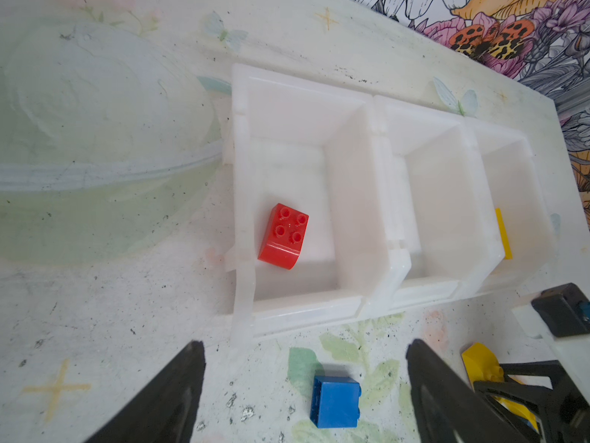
depth from camera for the point at x=376, y=264
No need to be exact. -> Looks like 0.20 m.
Check whether the distance from the camera to the point at x=436, y=28 exceeds 0.6 m. True or false? -> false
Under 0.1 m from the camera, the point at x=383, y=350? True or false? -> false
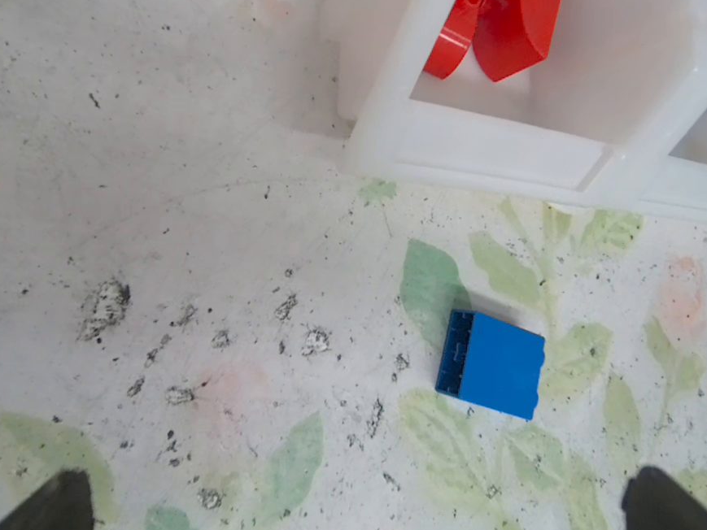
depth from camera for the point at x=687, y=435
No need to be exact. -> Looks like 0.29 m.
Check whether the distance from the camera to the point at x=248, y=305 exceeds 0.1 m. True or false? -> true
Under 0.4 m from the camera, the point at x=612, y=75? True or false? -> true
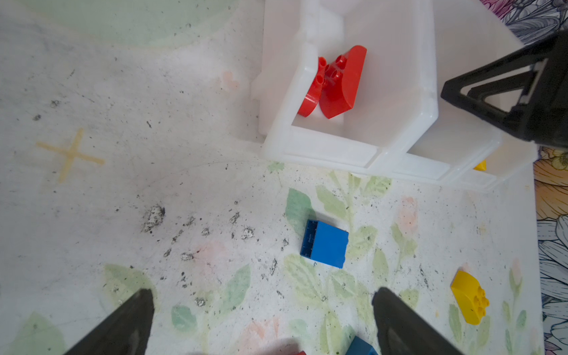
depth from camera for the point at x=227, y=288
No need to be exact. -> Looks like 0.16 m.
Check whether the distance from the camera to the point at x=166, y=176 exceeds 0.07 m. True or false? -> true
Under 0.28 m from the camera, the point at x=39, y=65? True or false? -> true
